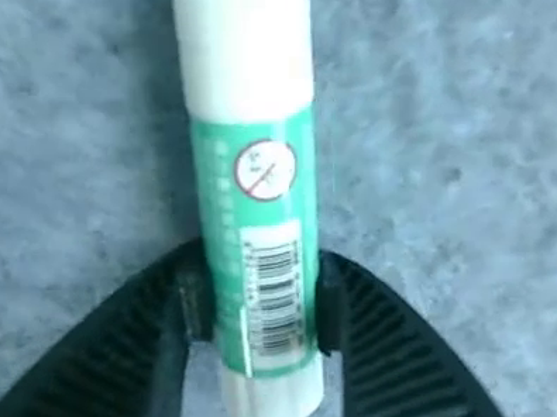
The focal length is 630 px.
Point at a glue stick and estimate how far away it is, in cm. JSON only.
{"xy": [241, 6], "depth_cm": 8.4}
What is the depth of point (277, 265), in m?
0.100
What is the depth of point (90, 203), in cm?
11.7
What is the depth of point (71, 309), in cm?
12.6
